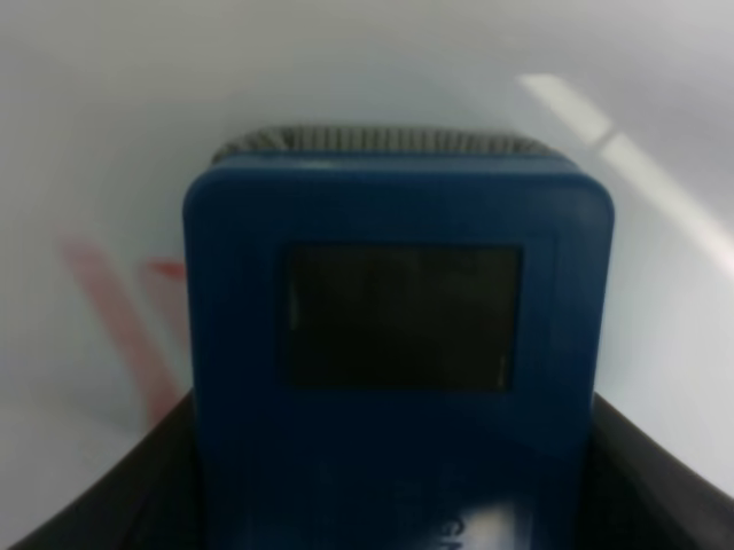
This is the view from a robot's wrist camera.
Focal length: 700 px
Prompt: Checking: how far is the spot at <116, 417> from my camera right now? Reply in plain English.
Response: The spot at <116, 417> lies at roughly 5 in from the camera.

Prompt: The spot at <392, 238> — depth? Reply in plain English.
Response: From the lens, the spot at <392, 238> is about 4 in away.

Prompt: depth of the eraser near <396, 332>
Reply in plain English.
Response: In this image, the depth of the eraser near <396, 332> is roughly 4 in.

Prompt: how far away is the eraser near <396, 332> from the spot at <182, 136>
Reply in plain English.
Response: The estimated distance from the eraser near <396, 332> to the spot at <182, 136> is 2 in.

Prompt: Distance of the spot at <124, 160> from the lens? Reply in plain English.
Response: The distance between the lens and the spot at <124, 160> is 4 in.

